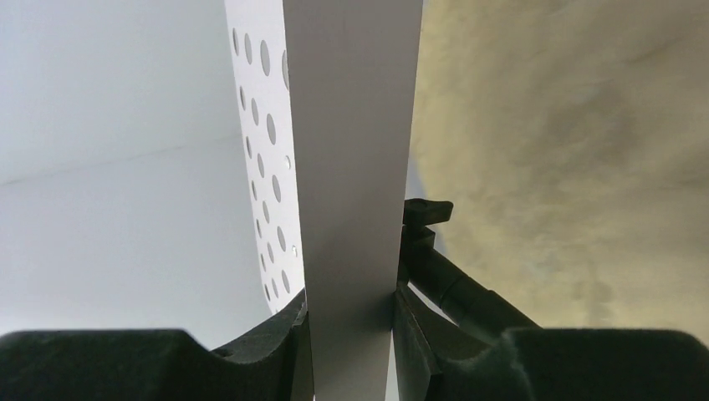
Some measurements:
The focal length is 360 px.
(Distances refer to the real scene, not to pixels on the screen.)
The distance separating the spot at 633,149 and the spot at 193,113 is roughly 22 inches.
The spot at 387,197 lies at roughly 4 inches from the camera.
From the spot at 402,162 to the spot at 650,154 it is 8 inches.
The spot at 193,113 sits 22 inches from the camera.
